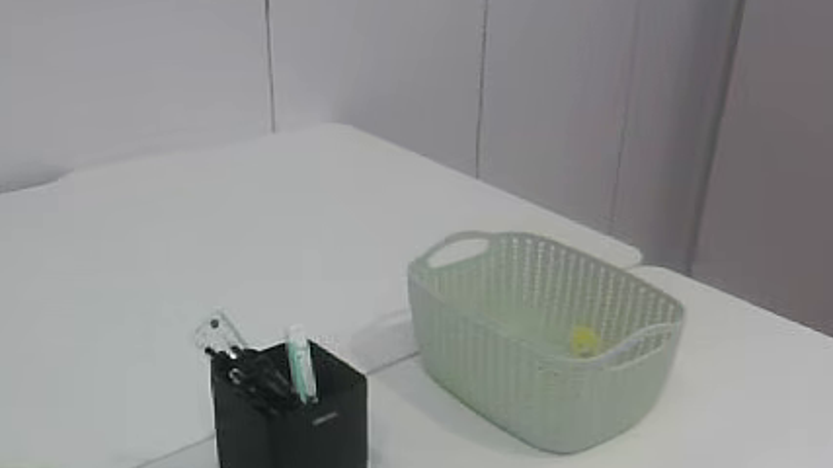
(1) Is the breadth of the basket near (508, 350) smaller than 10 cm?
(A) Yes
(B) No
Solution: B
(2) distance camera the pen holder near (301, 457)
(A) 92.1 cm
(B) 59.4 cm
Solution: B
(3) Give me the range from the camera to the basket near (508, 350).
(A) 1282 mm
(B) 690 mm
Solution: B
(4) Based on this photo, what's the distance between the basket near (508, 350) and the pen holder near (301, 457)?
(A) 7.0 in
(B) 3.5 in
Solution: A
